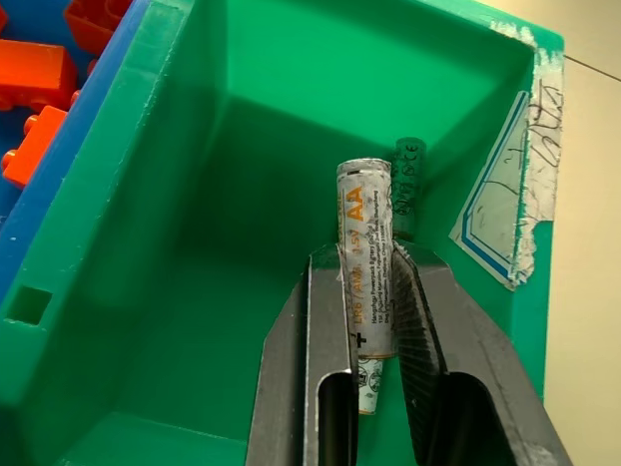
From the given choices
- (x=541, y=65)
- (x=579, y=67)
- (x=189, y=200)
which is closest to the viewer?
(x=541, y=65)

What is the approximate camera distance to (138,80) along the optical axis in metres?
0.097

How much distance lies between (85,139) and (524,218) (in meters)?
0.116

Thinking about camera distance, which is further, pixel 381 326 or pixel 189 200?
pixel 189 200

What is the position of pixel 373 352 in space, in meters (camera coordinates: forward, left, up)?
(0.091, -0.015, -0.027)

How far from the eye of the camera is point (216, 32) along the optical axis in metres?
0.131

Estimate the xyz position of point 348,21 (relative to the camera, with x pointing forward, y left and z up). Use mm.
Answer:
(129, -13, 69)

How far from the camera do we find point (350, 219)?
0.098m

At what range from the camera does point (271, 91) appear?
0.166 meters

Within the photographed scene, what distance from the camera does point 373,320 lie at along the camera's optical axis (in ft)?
0.301

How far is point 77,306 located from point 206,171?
0.093 m

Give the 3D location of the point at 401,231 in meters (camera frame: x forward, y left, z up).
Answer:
(0.162, -0.037, 0.001)

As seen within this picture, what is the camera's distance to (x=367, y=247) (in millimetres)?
96

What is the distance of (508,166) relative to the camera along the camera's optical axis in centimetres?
12.3

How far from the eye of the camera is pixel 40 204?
9.2cm

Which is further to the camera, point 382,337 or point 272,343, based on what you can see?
point 382,337

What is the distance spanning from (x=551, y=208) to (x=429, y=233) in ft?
0.155

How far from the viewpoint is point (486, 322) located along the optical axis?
6.6 centimetres

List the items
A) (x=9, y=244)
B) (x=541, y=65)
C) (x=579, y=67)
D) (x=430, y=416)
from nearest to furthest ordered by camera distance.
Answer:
1. (x=430, y=416)
2. (x=9, y=244)
3. (x=541, y=65)
4. (x=579, y=67)

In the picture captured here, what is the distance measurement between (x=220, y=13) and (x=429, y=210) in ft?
0.349

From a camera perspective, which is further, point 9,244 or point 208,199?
point 208,199

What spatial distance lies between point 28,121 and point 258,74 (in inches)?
3.41

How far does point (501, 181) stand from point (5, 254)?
0.444 feet
